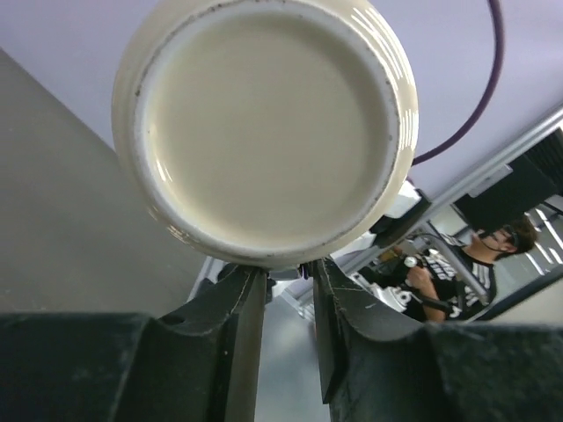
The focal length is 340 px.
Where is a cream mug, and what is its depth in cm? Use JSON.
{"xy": [265, 114], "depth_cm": 9.2}
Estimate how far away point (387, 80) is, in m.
0.088
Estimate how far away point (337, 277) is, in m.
0.106
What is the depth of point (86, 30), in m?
0.672
